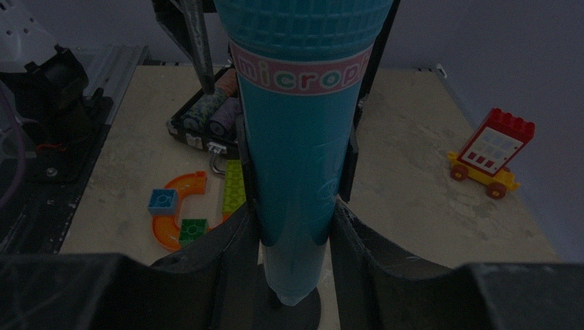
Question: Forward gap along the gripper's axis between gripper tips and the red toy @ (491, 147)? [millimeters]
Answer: 259 mm

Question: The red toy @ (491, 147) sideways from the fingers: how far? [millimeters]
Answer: 305 mm right

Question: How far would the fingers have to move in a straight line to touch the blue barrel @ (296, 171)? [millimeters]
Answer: 61 mm

